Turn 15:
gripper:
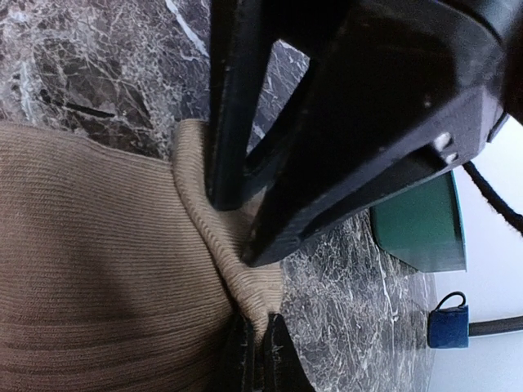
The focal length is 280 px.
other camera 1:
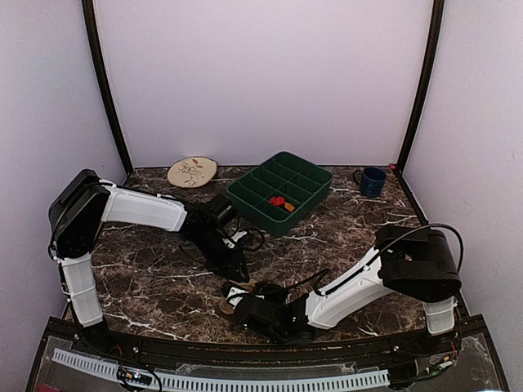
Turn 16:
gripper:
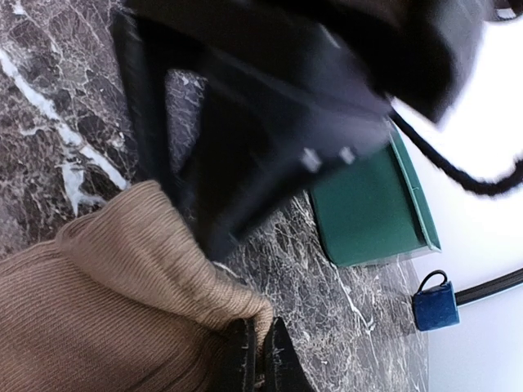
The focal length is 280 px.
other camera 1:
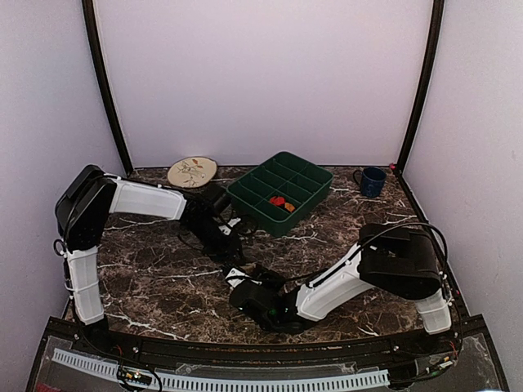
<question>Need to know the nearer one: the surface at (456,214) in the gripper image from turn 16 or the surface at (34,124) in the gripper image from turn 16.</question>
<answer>surface at (34,124) in the gripper image from turn 16</answer>
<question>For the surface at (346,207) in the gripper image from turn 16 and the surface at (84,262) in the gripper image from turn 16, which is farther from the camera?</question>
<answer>surface at (346,207) in the gripper image from turn 16</answer>
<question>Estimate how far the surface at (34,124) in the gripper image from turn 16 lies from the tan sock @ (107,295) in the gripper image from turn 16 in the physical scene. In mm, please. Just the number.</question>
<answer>69</answer>
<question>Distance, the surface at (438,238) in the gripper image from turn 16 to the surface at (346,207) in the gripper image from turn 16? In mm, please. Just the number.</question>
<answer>293</answer>
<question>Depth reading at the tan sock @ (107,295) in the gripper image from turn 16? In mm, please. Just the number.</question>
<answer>73</answer>
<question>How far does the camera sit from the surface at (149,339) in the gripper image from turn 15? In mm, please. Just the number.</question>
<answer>69</answer>
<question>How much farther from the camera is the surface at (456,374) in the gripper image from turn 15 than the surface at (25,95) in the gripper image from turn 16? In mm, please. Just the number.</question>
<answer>413</answer>
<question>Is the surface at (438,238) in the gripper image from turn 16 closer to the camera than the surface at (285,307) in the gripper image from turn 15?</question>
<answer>No.</answer>
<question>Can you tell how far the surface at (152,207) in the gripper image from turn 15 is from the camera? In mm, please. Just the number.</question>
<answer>83</answer>
